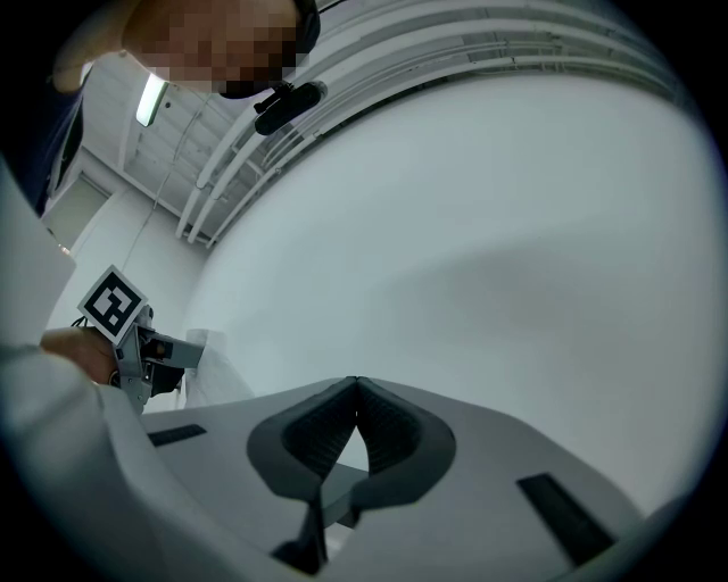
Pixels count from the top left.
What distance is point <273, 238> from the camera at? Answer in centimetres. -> approx. 51.2 centimetres
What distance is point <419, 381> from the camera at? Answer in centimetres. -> approx. 15.2 centimetres
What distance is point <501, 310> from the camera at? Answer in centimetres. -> approx. 13.8 centimetres
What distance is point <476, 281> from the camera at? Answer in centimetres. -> approx. 16.1 centimetres
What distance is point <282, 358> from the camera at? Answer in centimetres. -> approx. 26.5 centimetres
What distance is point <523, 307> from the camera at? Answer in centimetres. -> approx. 12.6 centimetres
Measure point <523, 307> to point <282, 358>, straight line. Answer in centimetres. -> approx. 33.4 centimetres
